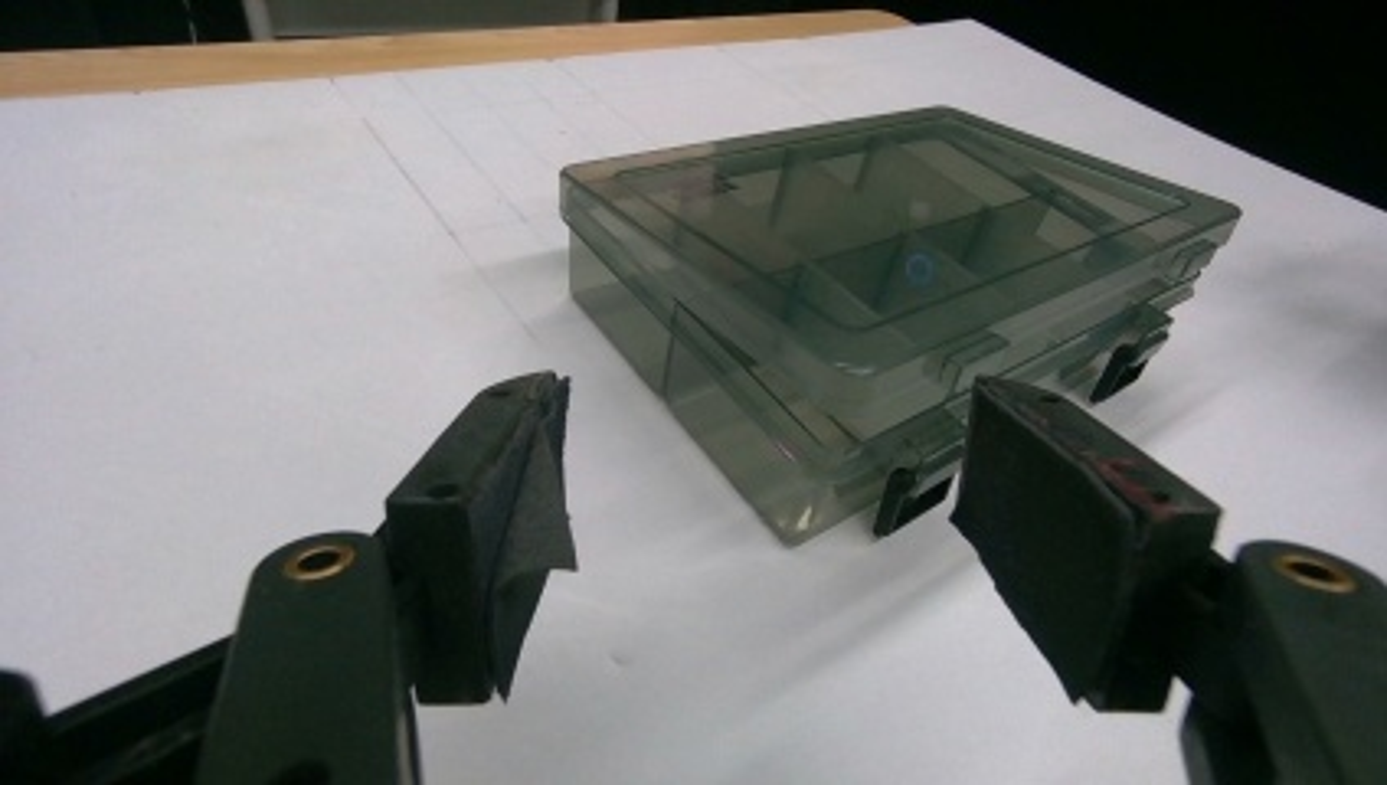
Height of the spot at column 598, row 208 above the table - 0.046m.
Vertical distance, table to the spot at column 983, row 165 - 0.038m.
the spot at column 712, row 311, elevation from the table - 0.046m.
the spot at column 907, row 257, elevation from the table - 0.034m.
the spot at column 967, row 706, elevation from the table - 0.000m.
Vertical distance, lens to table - 0.158m.
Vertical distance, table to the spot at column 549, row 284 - 0.000m.
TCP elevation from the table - 0.076m.
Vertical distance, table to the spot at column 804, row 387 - 0.049m.
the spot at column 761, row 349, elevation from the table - 0.048m.
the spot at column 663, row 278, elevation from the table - 0.043m.
